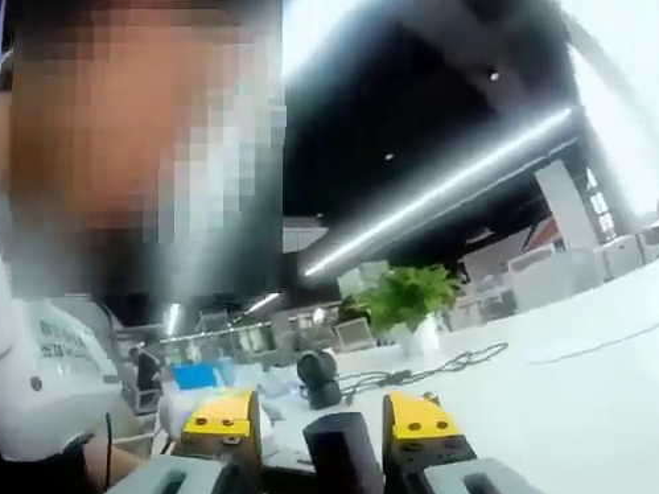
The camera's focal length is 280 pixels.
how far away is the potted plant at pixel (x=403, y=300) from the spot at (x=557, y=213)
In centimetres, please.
Roughly 441.3 centimetres in a straight line.
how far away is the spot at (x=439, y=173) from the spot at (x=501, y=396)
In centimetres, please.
Roughly 394.0 centimetres in a straight line.
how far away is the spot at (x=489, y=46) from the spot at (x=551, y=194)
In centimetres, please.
Roughly 299.8 centimetres in a straight line.
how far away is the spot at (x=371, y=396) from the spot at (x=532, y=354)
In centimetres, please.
Roughly 36.4 centimetres in a straight line.
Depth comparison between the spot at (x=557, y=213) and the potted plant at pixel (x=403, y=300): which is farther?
The spot at (x=557, y=213) is further away.
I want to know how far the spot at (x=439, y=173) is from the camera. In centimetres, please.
Depth: 378.0 centimetres.
